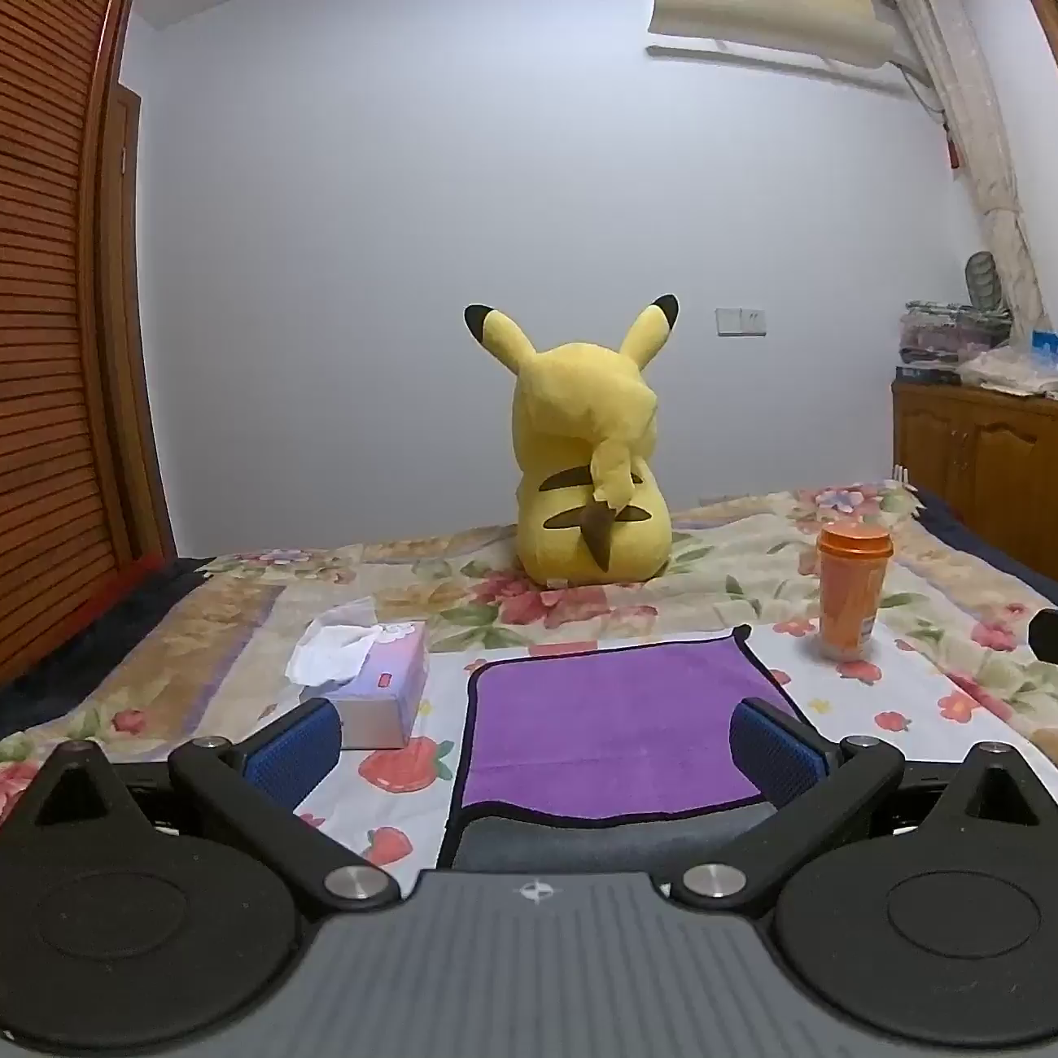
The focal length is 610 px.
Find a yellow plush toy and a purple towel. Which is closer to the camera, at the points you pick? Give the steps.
Yellow plush toy: at (595, 516), depth: about 84.1 cm
Purple towel: at (604, 732), depth: about 50.7 cm
Comparison: 50.7 < 84.1
Closer to the camera: purple towel
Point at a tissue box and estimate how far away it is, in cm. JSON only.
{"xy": [378, 703], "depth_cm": 49.3}
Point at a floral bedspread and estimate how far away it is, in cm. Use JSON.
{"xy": [210, 670], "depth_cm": 66.6}
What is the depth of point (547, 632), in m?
0.77
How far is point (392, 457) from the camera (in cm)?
187.4
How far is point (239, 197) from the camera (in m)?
1.55
